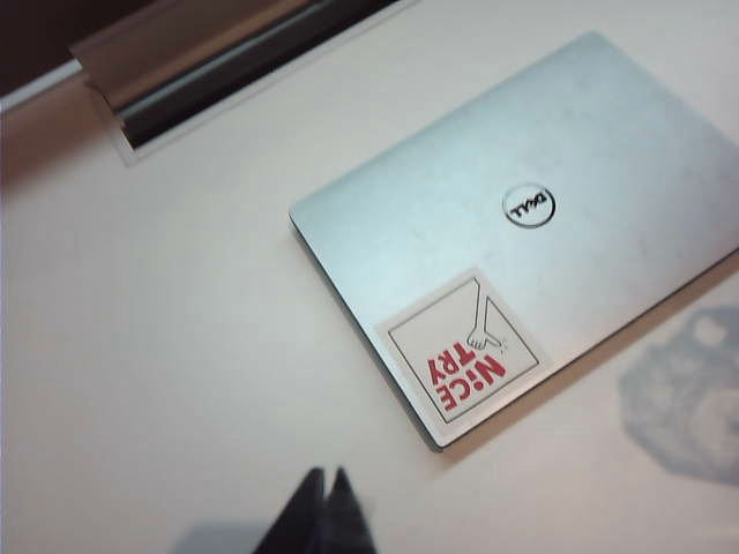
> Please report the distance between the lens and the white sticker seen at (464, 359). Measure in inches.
14.4
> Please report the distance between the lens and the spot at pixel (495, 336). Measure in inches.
14.6
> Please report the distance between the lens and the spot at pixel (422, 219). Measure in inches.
16.4
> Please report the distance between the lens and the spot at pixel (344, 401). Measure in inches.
15.1
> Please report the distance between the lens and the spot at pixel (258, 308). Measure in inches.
16.7
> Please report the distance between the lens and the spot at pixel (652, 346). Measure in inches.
14.8
